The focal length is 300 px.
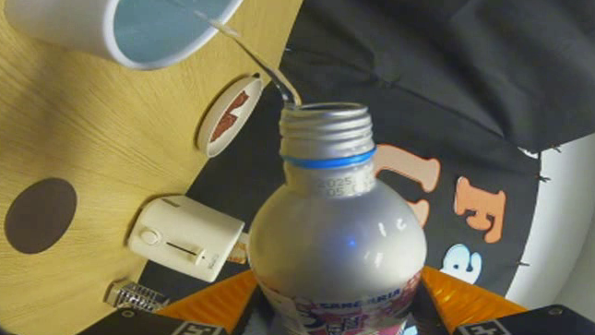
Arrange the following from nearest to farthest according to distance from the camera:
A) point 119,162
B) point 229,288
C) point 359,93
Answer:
point 229,288
point 119,162
point 359,93

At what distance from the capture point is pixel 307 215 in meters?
0.094

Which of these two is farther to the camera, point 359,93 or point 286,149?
point 359,93

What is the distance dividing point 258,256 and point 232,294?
29 mm

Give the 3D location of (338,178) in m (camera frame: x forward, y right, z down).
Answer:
(0.090, 0.012, 0.004)

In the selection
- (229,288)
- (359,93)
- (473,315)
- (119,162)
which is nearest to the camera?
(473,315)

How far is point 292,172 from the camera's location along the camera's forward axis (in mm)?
96

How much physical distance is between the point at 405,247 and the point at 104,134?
0.237 m

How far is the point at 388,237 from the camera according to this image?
91 mm

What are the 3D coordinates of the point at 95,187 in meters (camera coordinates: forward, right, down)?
(0.240, -0.194, 0.023)

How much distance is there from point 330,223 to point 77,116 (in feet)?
0.612

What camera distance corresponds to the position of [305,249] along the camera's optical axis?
0.298ft

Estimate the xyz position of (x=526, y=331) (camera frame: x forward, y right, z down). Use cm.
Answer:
(5.7, 6.6, 5.9)

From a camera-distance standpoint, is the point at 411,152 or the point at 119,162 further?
the point at 411,152

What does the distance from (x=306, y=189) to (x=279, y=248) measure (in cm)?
2.4

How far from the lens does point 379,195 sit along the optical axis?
9.7 centimetres

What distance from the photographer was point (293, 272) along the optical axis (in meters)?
0.092

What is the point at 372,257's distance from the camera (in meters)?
0.088

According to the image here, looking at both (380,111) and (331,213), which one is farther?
(380,111)

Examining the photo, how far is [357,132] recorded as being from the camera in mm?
87

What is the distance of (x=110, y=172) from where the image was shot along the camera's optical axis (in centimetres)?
25.5

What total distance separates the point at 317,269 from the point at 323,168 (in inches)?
1.43
